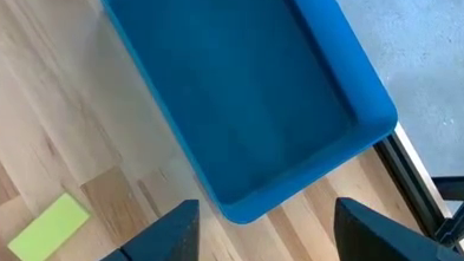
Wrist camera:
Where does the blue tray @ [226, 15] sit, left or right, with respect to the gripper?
I'd say left.
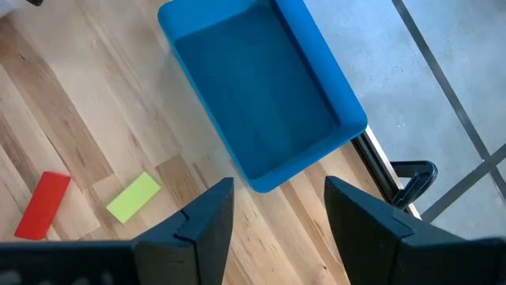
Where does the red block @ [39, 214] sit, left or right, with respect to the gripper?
I'd say left.
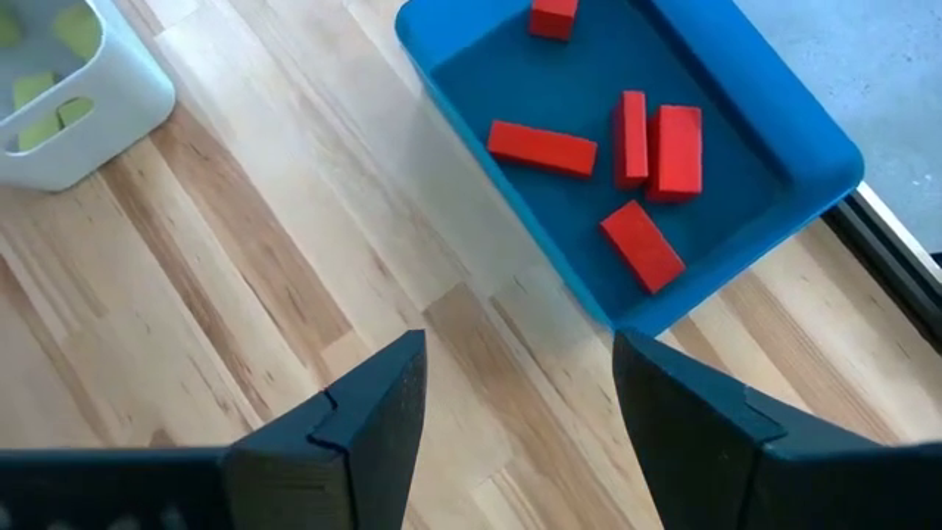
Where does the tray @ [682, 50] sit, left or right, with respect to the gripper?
I'd say right.
